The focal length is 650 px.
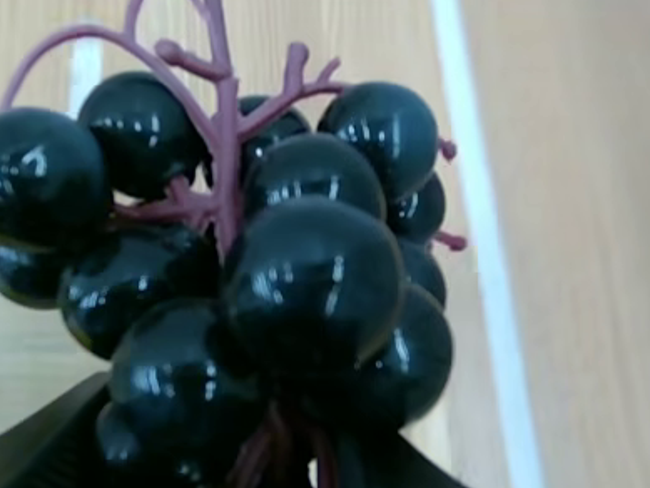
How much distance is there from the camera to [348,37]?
0.334 m

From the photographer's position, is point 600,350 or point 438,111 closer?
point 600,350

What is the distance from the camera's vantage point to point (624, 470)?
267mm

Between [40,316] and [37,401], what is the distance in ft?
0.109

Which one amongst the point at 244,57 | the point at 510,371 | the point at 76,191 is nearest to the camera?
the point at 76,191

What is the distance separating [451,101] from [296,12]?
9.3 centimetres

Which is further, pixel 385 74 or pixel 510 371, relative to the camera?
pixel 385 74

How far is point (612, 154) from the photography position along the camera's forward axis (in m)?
0.329

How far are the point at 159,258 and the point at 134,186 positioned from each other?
0.014 metres

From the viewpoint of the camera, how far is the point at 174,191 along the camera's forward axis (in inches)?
4.16

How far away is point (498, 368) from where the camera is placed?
10.87 inches

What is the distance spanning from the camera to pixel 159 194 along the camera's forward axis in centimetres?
10.7

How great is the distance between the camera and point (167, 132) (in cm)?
10.3

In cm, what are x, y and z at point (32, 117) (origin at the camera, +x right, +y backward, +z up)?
(-4.3, -9.3, 1.9)

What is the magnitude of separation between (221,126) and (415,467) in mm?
59

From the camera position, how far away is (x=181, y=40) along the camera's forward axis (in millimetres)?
317

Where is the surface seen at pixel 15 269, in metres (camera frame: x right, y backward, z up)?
(-0.051, -0.105, -0.004)
